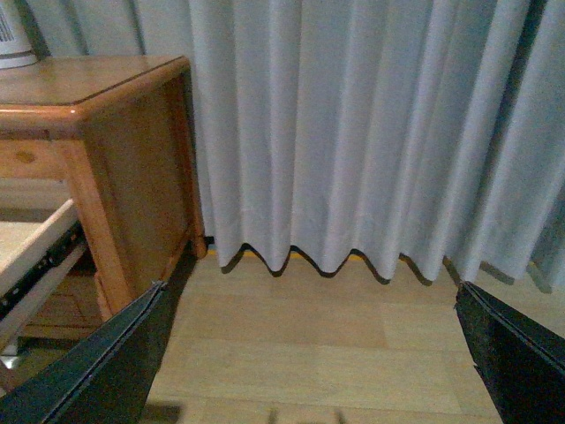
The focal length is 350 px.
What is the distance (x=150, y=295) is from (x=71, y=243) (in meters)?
0.47

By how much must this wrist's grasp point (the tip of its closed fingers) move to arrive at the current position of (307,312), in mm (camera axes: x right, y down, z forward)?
(50, 202, 723)

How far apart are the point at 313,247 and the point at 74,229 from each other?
558 millimetres

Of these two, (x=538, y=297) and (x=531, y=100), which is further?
(x=538, y=297)

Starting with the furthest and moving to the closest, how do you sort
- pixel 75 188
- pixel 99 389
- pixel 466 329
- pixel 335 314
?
pixel 335 314 → pixel 75 188 → pixel 466 329 → pixel 99 389

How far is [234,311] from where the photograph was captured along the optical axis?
0.82 meters

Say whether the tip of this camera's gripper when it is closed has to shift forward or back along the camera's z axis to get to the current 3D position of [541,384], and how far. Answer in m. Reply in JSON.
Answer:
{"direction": "back", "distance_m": 0.028}

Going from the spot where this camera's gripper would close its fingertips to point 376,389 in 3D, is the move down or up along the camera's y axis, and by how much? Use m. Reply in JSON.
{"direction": "down", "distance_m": 0.305}

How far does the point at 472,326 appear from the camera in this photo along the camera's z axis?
9.3cm

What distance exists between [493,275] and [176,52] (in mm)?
936

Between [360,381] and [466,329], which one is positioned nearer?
[466,329]

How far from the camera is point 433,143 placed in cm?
77.4

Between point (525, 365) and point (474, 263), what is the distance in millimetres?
877

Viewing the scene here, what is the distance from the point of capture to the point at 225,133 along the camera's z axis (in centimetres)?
76.5

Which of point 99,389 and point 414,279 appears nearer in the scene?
point 99,389

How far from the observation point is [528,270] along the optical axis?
0.93m

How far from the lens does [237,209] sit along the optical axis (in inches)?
34.75

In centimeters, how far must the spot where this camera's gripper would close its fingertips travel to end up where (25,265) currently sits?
42.7

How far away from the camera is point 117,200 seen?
1.644 feet

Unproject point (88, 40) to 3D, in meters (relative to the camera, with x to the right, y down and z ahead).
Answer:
(-0.407, -0.370, 0.731)

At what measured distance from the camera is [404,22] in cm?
63.8

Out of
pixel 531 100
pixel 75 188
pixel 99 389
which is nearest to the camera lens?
pixel 99 389

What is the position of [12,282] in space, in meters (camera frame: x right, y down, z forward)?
(-0.294, 0.072, 0.379)

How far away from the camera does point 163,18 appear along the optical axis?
0.67 m

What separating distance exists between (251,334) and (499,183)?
62.0 centimetres

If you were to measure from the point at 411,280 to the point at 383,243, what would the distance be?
0.14 m

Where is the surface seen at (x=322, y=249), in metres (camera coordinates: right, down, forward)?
(0.100, 0.084, 0.888)
